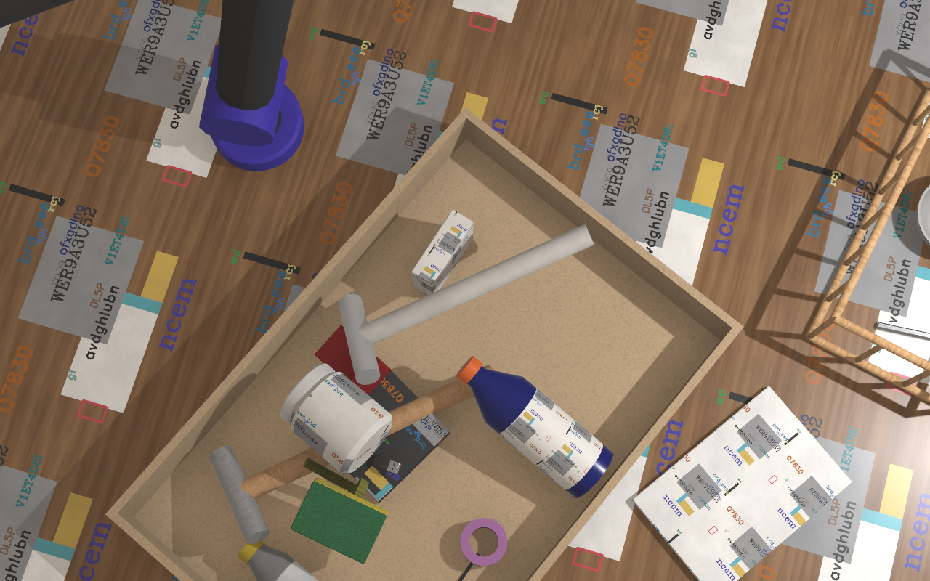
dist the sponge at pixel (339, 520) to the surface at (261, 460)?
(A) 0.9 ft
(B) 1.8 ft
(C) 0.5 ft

C

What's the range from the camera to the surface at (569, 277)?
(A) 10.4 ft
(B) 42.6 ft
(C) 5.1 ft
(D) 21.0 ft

C

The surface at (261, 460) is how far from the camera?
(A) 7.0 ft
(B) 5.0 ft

B

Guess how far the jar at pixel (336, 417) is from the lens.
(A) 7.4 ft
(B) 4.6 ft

B

